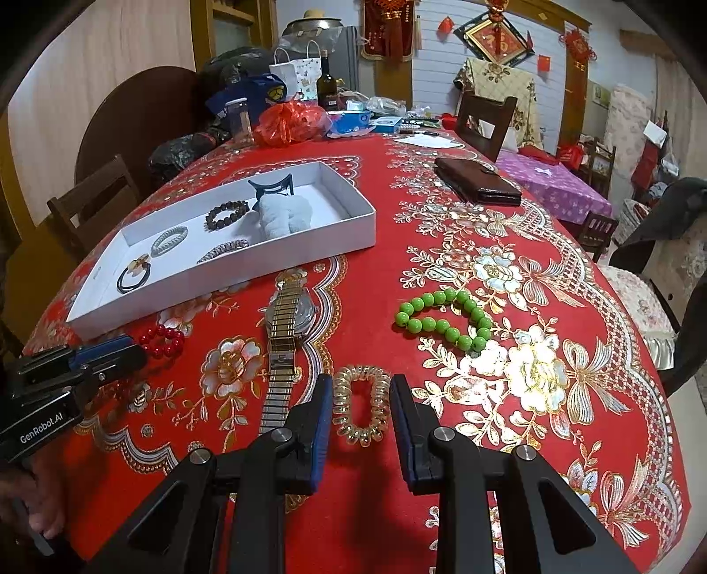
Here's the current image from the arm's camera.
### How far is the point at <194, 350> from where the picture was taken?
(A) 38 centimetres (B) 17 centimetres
(B) 17 centimetres

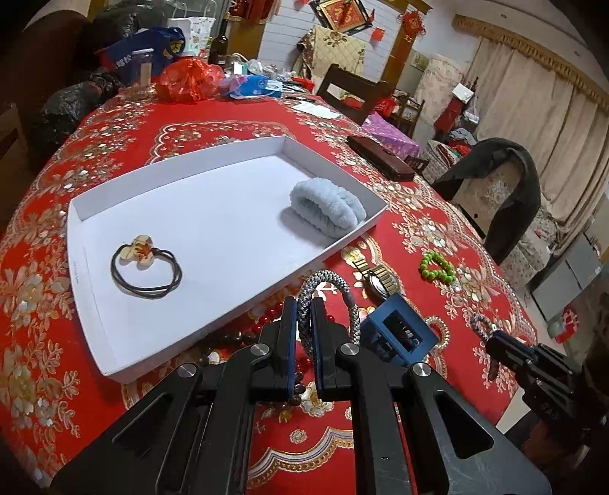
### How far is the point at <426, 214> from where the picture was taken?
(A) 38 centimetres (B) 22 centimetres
(A) 38 centimetres

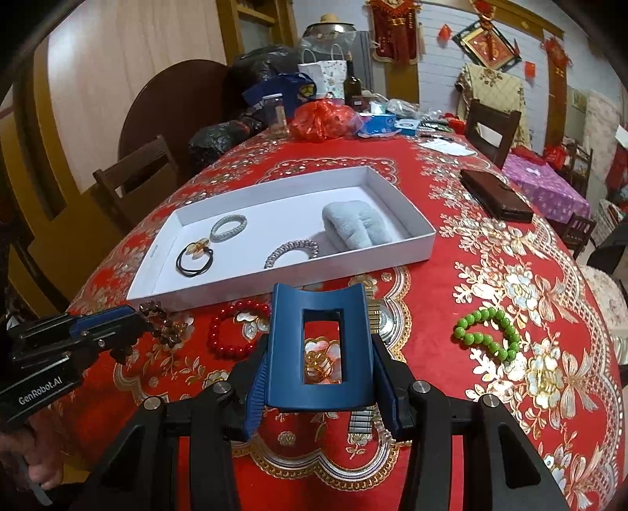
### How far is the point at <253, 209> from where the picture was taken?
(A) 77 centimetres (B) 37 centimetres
(B) 37 centimetres

